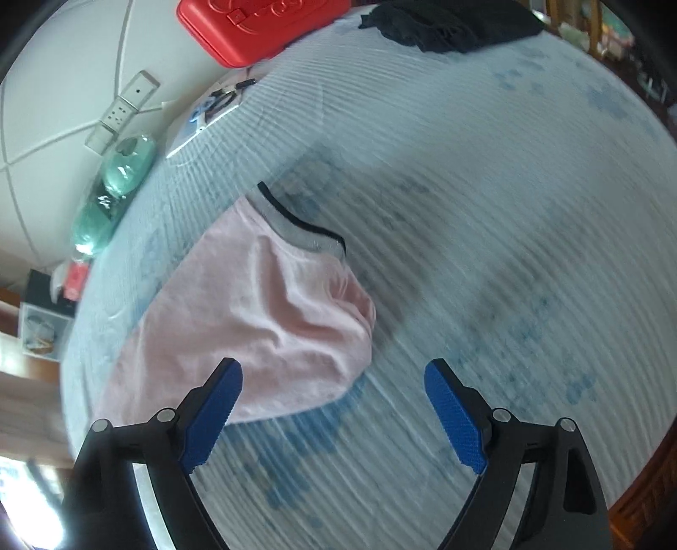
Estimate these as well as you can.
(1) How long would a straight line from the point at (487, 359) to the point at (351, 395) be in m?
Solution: About 0.081 m, straight-line.
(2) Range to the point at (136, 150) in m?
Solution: 0.322 m from the camera.
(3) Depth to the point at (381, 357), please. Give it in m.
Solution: Approximately 0.148 m.
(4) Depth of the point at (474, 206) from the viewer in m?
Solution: 0.148 m.
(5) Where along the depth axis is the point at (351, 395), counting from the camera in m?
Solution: The camera is 0.148 m from the point at (351, 395).
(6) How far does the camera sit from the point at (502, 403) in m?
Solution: Approximately 0.113 m.
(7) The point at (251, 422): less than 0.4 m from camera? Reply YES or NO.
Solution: YES
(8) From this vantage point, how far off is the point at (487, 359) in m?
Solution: I'd say 0.124 m.
